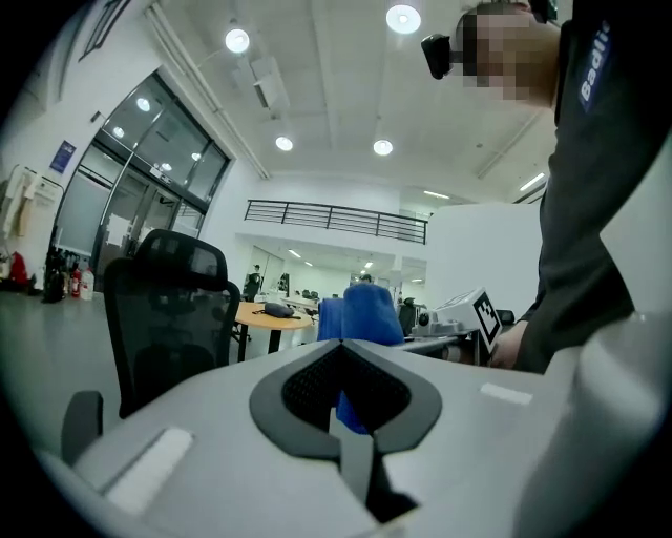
| point (387,122) range from camera (m) | 3.2 |
| distance camera to point (322,206) (m) | 4.6 |
| shallower of point (198,235) and the cloth at (361,312) | cloth at (361,312) |
